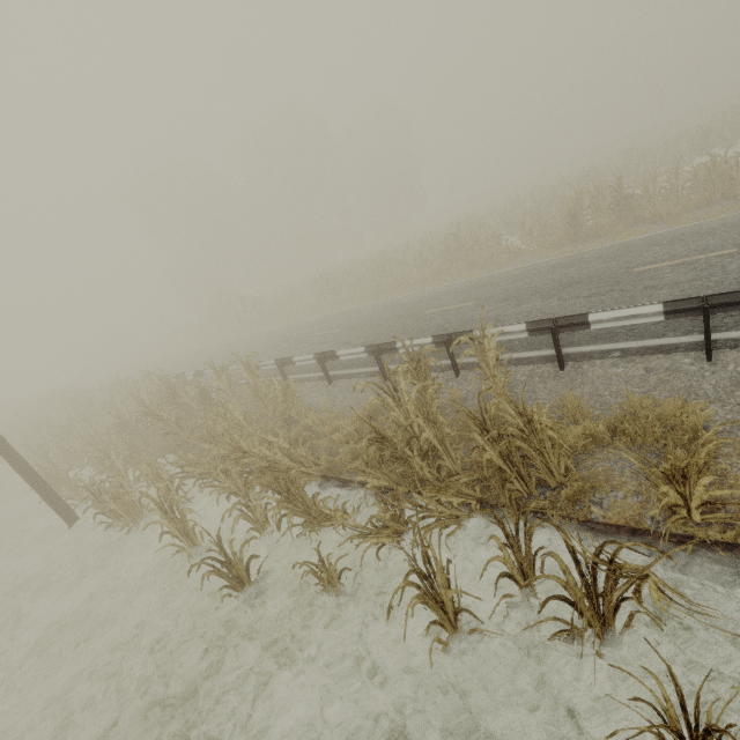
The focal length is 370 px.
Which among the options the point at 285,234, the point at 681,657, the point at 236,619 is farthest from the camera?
the point at 285,234

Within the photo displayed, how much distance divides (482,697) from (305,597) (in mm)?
2772

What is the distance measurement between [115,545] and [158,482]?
2468 mm

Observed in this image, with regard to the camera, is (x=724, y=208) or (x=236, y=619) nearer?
(x=236, y=619)

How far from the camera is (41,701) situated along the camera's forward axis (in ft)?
18.5

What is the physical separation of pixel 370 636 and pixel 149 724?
3032 millimetres

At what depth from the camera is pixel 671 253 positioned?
886cm

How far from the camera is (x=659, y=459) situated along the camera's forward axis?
4.30 meters

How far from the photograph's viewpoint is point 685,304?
17.8 ft

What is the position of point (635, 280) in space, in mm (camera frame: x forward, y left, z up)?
(8297, -5950, 2009)

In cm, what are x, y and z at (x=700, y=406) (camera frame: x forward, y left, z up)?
(469, -418, -46)

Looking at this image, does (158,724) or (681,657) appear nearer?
(681,657)

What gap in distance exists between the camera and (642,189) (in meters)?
13.8

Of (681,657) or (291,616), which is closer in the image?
(681,657)

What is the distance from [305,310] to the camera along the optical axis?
2491cm

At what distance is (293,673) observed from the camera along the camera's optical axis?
14.9ft

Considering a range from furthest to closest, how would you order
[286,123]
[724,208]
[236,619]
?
[286,123] → [724,208] → [236,619]

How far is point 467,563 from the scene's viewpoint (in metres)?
4.84

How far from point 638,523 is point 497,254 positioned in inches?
585

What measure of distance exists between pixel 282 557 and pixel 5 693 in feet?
16.1

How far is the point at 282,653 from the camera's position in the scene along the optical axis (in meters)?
4.83

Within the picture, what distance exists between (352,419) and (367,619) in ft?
11.9
